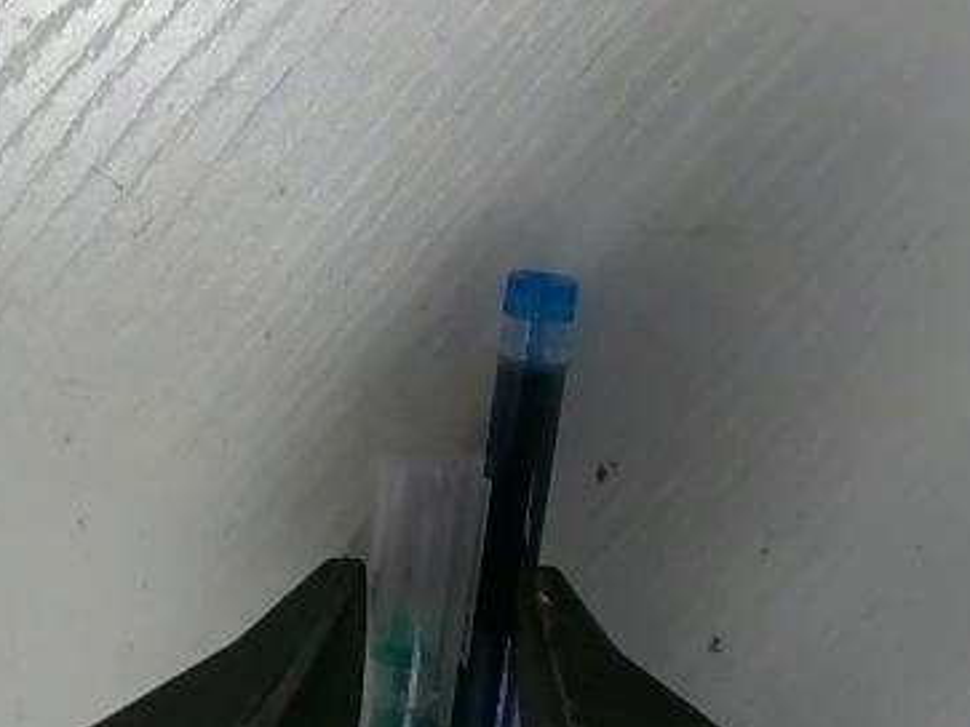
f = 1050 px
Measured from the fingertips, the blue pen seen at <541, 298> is 4.3cm away.
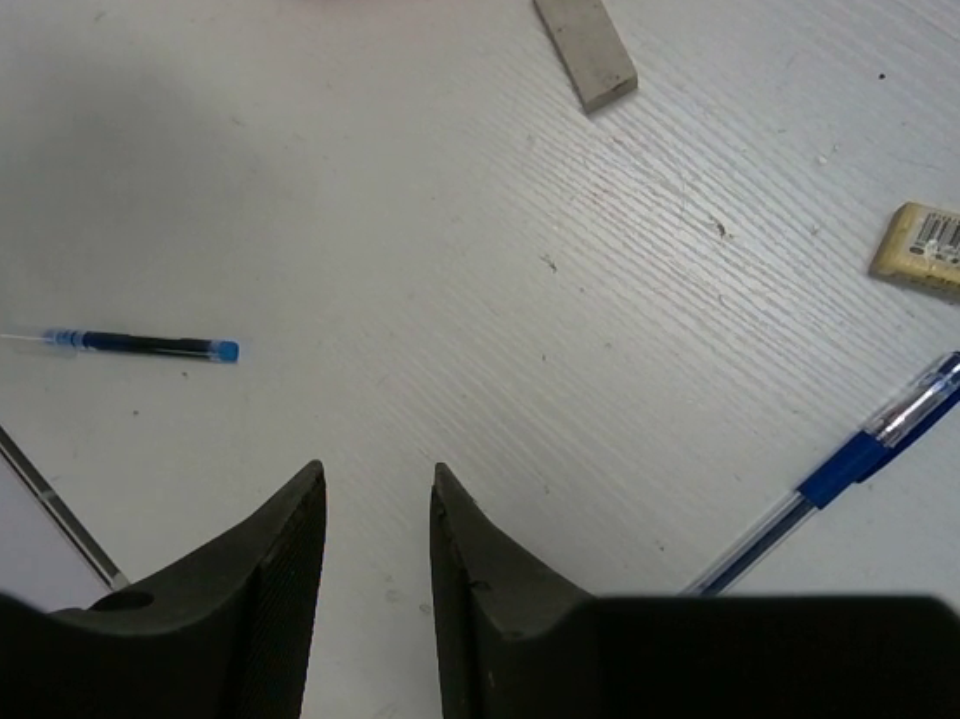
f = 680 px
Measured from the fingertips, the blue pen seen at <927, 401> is 19.0cm away.
